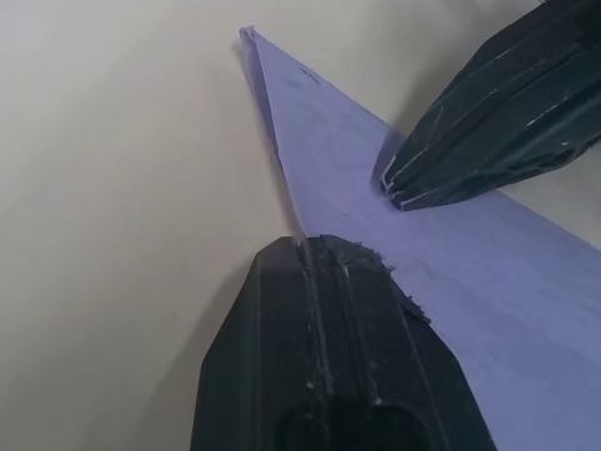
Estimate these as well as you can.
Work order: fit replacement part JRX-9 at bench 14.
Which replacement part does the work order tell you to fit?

JRX-9

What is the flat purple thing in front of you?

It looks like a folded sheet of paper or thin cloth.

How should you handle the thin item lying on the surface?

Pinch it gently by an edge and lift slowly so it doesn't tear or crumple.

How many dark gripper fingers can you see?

Two

If I drew a straight line from point x=385, y=315 to the spot near x=306, y=243, how long would it be in cm?

Somewhere around 2.2 cm.

I wonder if point x=236, y=246 is further away from the camera than point x=385, y=315. Yes or no?

Yes.

Estimate the distance from the camera to the spot near x=306, y=243. In cm, please.

Approximately 8.4 cm.

